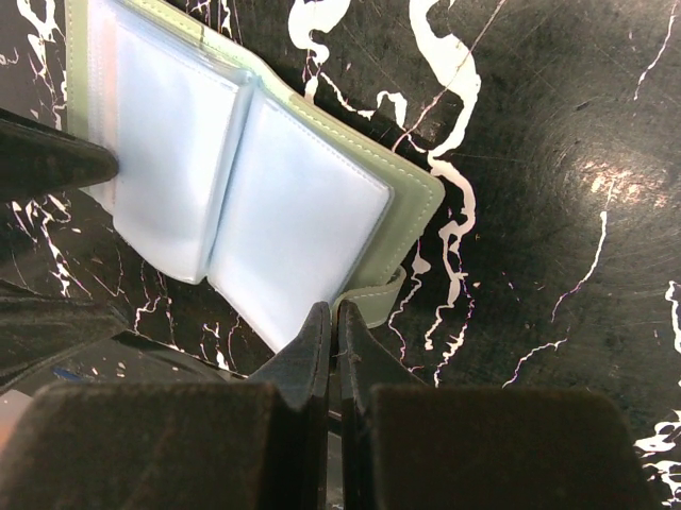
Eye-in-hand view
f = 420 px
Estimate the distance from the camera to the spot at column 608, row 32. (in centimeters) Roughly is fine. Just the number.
11
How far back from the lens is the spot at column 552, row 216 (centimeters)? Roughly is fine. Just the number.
13
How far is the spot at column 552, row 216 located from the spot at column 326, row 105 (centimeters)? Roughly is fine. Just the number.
8
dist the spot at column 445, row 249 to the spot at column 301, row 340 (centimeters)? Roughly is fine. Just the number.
7
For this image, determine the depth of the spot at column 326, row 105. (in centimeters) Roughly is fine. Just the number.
14
